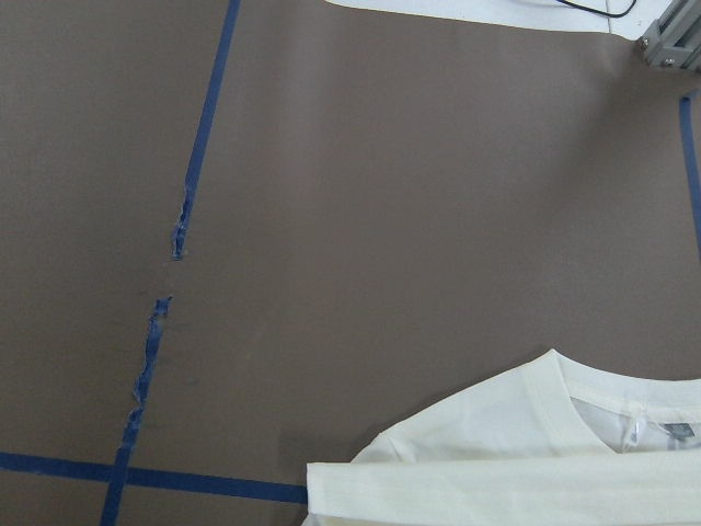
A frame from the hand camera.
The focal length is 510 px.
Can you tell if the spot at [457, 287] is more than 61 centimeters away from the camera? no
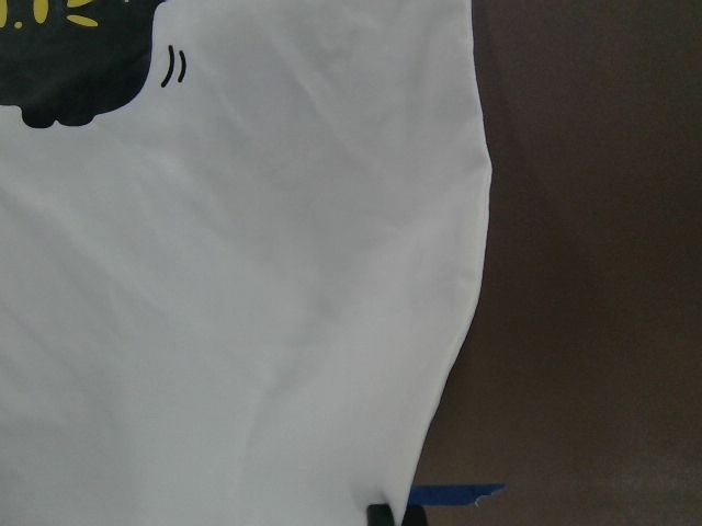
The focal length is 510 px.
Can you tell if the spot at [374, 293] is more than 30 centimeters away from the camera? no
